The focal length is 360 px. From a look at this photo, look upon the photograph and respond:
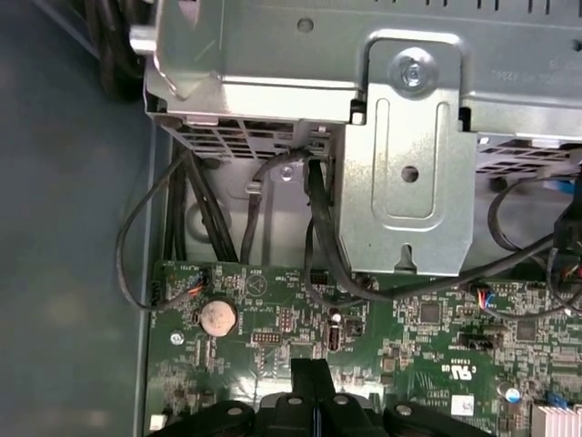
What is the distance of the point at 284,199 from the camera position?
22.3cm

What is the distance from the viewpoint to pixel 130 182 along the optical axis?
7.00 inches

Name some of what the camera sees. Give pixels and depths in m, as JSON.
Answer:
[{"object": "motherboard", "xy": [418, 338], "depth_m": 0.210}]

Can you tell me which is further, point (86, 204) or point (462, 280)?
point (462, 280)

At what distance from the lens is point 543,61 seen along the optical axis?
13.0 cm

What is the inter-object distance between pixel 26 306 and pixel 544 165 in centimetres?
23.0

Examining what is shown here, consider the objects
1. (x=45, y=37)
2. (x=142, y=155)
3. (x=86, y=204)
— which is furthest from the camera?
(x=142, y=155)

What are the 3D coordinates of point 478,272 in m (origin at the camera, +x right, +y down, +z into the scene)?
(0.105, 0.028, 0.198)

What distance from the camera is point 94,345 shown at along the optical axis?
15.0 cm

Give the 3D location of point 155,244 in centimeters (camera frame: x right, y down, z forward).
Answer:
(-7.8, 1.3, 21.2)

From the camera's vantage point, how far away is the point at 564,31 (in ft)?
0.428

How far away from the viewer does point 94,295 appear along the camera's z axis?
0.149 metres

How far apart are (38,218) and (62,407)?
6.9 cm

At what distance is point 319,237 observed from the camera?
5.53 inches

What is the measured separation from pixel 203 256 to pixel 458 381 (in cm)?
17.0

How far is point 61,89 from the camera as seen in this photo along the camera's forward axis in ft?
0.398

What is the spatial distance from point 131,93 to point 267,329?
0.461 feet

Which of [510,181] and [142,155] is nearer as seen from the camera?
[142,155]
